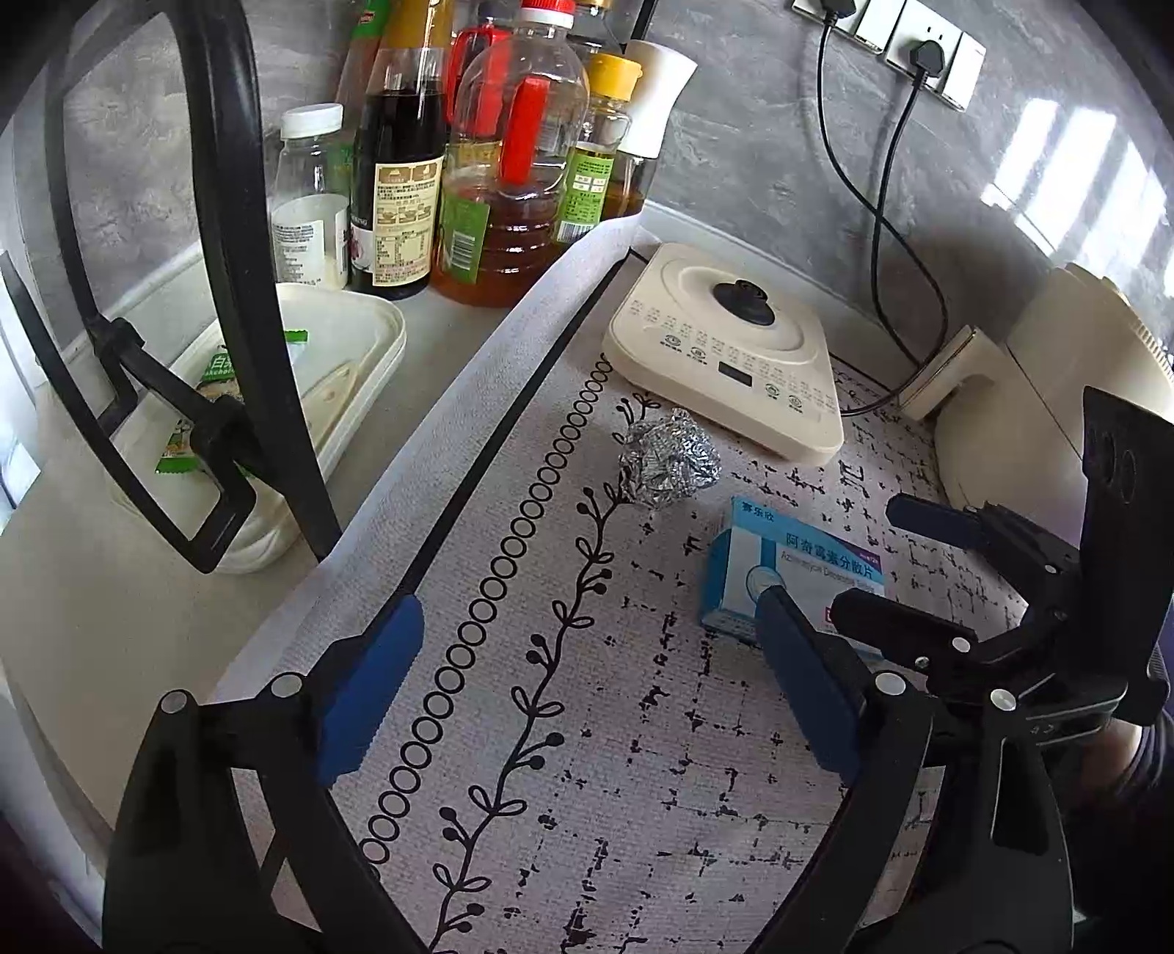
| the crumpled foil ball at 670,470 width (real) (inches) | 1.8 |
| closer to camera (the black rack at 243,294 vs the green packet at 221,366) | black rack |
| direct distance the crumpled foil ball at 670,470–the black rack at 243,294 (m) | 0.176 |
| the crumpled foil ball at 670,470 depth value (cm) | 20.0 |
